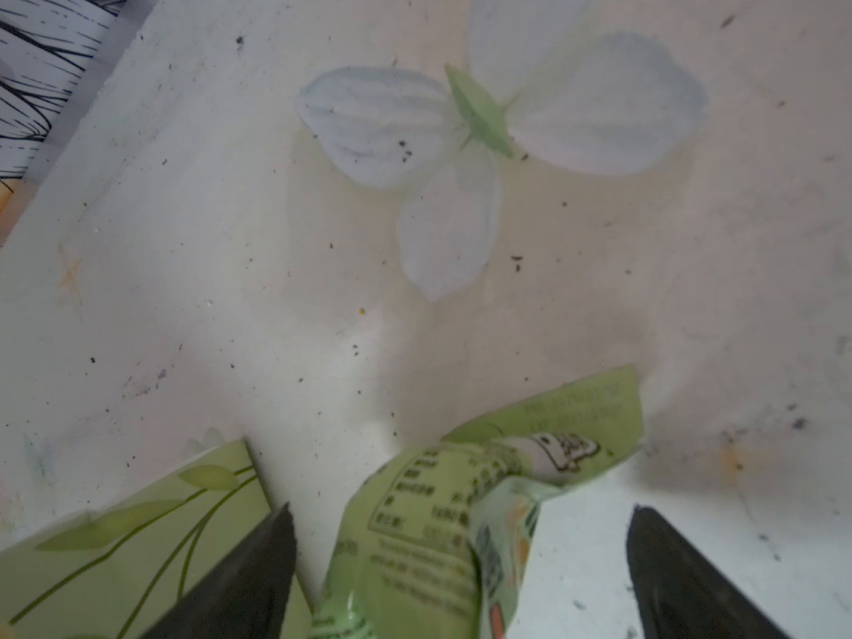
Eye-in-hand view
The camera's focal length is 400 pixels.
(1) how much distance between gripper fingers and the tiny green packet near column 439, row 531
Round it. Tell me briefly.
Solution: That's about 0.03 m.
